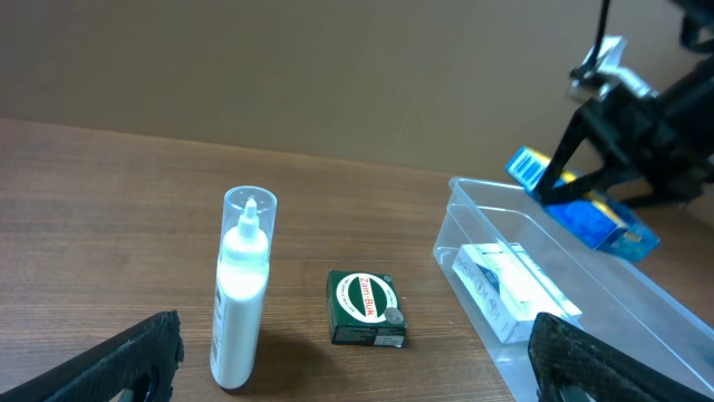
Tell me where the white bottle is, measured from the fingertips: x, y, z in cm, camera axes x right, y down, z forward. Answer: [-6.3, -0.4, 10.8]
